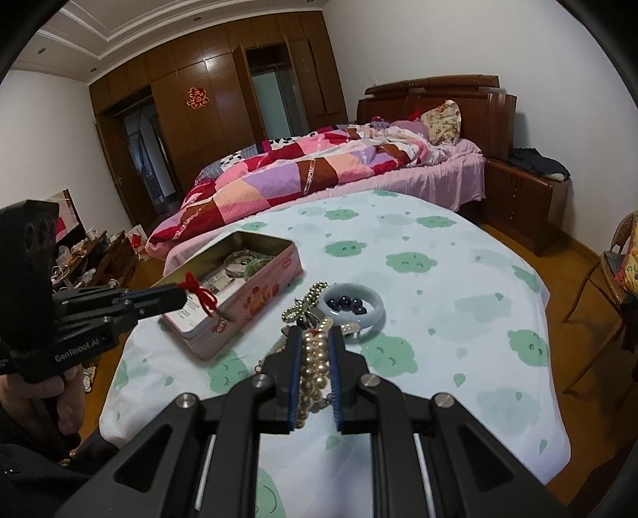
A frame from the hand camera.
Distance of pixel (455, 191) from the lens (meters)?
1.189 metres
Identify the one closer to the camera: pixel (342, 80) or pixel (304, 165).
pixel (304, 165)
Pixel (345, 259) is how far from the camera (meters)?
0.358 metres
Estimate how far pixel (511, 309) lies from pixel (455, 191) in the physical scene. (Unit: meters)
1.276 metres
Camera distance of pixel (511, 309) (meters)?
0.197 metres
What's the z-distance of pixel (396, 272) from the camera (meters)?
0.307 metres
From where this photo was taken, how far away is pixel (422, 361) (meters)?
0.196 metres
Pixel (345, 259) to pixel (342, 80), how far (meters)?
3.719 metres
